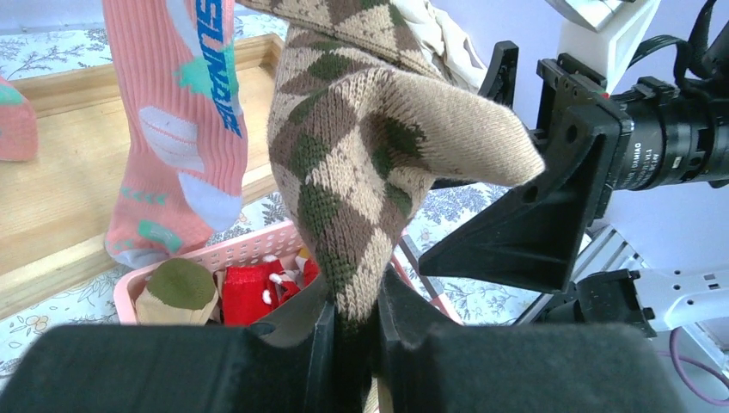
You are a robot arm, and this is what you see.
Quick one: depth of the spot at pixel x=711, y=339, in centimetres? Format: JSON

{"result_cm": 67.0}

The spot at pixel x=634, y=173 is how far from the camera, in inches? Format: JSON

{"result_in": 7.9}

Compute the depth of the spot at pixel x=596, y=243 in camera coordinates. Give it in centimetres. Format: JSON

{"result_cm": 69.2}

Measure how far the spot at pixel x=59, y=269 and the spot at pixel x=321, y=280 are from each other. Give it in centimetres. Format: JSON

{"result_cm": 35.3}

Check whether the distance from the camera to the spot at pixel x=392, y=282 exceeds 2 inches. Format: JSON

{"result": true}

